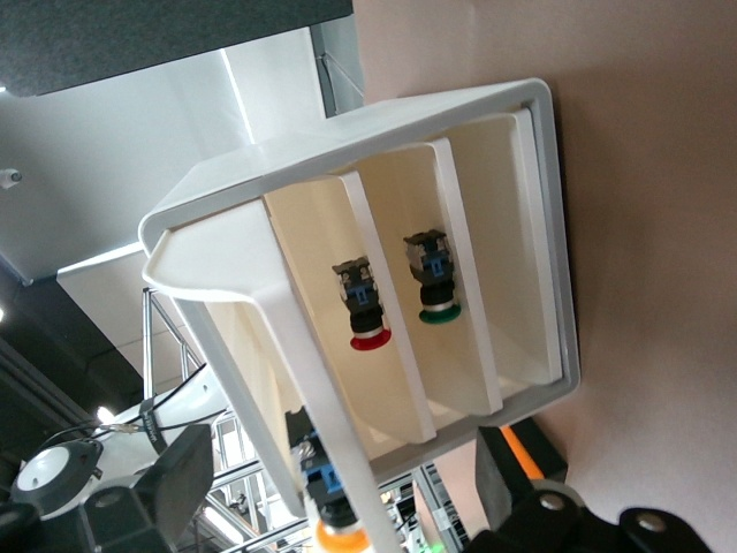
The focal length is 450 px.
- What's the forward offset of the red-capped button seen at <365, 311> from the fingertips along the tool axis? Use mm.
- 231 millimeters
